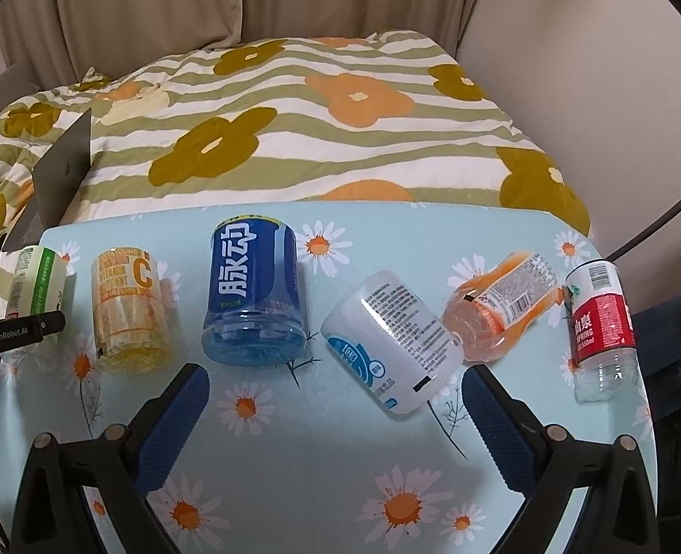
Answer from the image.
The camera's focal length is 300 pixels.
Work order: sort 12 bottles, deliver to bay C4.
In this image, which is closer: pixel (x=309, y=96) or the spot @ (x=393, y=340)? Format: JSON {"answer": "spot @ (x=393, y=340)"}
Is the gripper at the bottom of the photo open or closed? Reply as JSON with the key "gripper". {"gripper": "open"}
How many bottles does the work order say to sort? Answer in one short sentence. The work order says to sort 12 bottles.
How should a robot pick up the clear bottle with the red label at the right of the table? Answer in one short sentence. Grip it gently around its sides, since thin plastic can be crushed by too much force.
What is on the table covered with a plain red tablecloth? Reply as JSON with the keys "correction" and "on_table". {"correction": "The tablecloth is not plain red; it is light blue with white daisies.", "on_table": "several plastic bottles or containers"}
